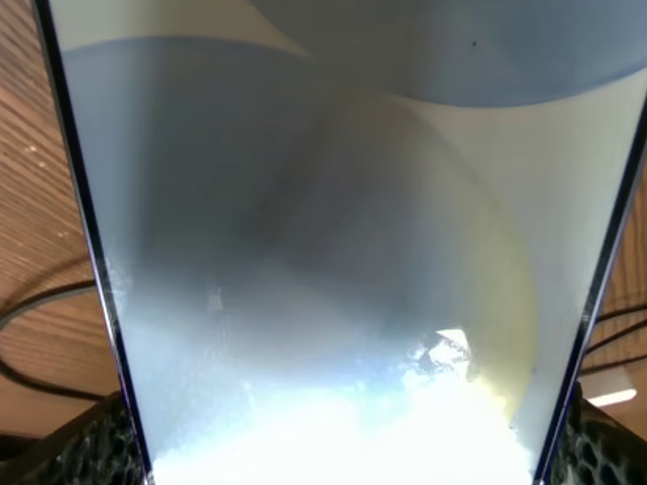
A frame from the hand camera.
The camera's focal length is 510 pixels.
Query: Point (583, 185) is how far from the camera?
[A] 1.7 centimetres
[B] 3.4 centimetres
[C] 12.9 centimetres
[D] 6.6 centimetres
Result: D
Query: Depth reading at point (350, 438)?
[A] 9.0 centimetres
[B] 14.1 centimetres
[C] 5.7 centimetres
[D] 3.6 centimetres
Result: A
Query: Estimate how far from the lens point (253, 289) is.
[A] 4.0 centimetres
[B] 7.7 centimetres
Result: B
